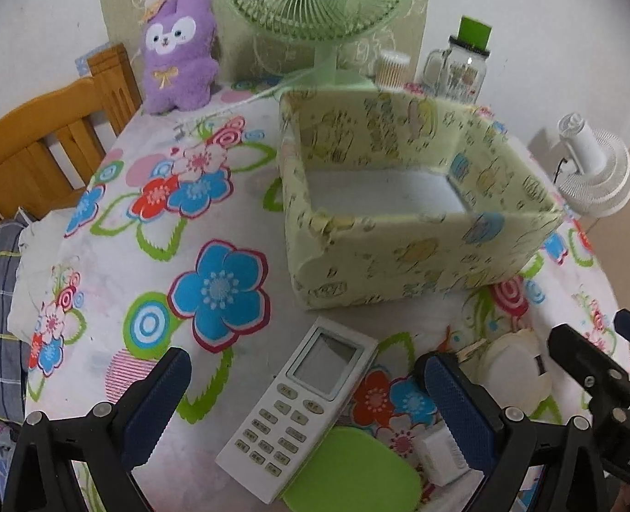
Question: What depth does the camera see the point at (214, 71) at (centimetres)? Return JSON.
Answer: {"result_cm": 36.2}

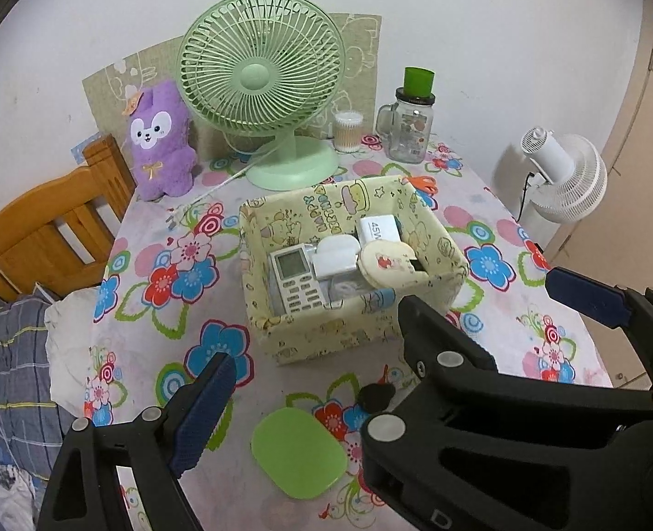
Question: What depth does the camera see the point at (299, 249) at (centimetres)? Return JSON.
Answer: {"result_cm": 34.5}

